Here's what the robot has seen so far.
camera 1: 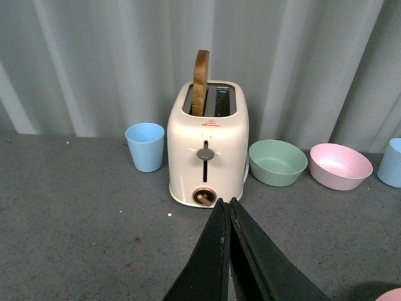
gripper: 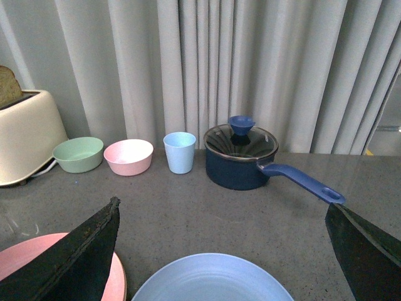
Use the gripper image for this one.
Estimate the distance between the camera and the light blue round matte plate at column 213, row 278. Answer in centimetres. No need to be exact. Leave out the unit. 36
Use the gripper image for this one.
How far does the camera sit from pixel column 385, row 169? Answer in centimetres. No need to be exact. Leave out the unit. 64
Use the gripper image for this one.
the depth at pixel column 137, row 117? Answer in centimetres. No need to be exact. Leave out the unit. 66
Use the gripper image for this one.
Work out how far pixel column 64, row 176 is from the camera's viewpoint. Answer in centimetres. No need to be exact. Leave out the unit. 59
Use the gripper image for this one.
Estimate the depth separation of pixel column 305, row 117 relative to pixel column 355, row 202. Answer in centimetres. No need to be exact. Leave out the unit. 12
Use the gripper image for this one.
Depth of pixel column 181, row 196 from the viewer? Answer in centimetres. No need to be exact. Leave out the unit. 54
